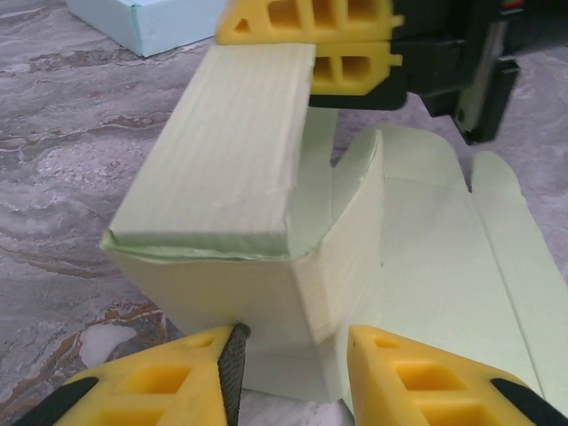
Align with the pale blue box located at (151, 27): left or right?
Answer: Left, judging by the image.
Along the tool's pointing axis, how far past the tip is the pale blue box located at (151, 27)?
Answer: 10 inches from the fingertips.
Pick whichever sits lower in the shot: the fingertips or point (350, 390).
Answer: In the shot, point (350, 390) appears lower than the fingertips.
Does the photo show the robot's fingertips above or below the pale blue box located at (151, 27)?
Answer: The robot's fingertips appear below the pale blue box located at (151, 27) in the photo.
